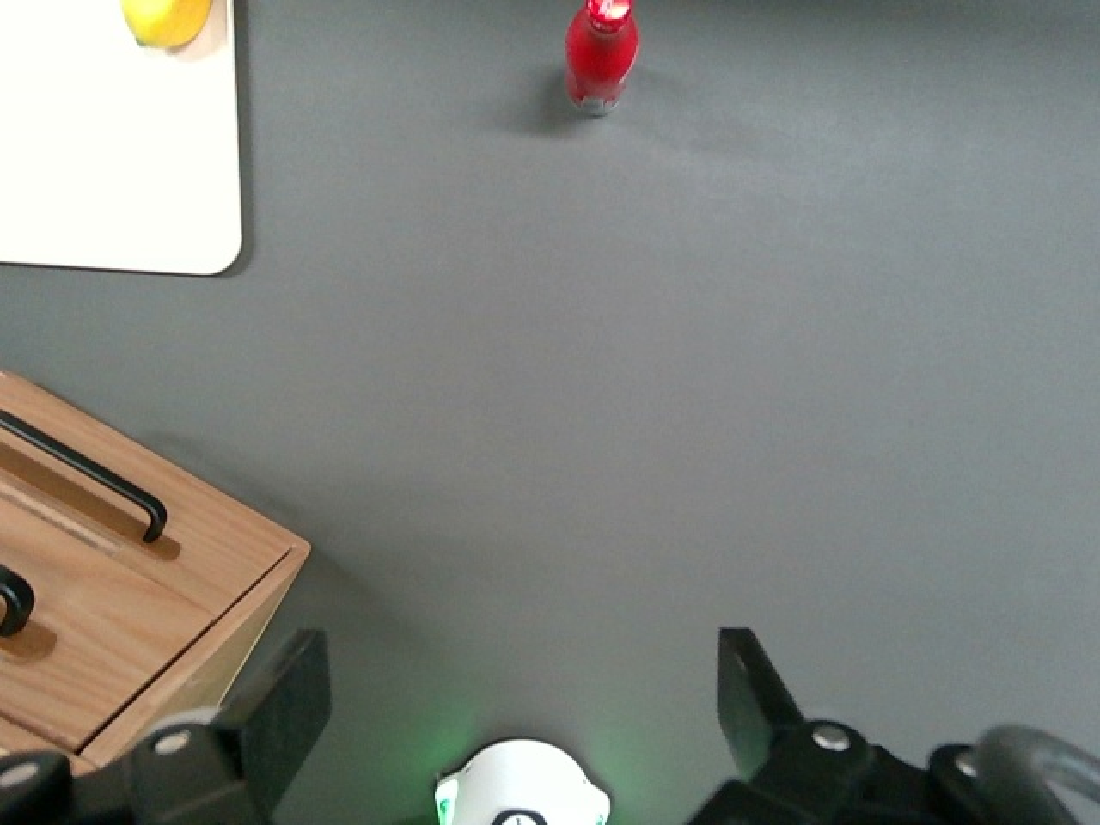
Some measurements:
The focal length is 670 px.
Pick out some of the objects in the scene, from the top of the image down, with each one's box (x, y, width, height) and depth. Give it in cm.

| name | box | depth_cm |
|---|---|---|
| red bottle | [565, 0, 74, 115] | 42.5 |
| white board | [0, 0, 242, 275] | 58.0 |
| wooden drawer box | [0, 373, 309, 395] | 46.1 |

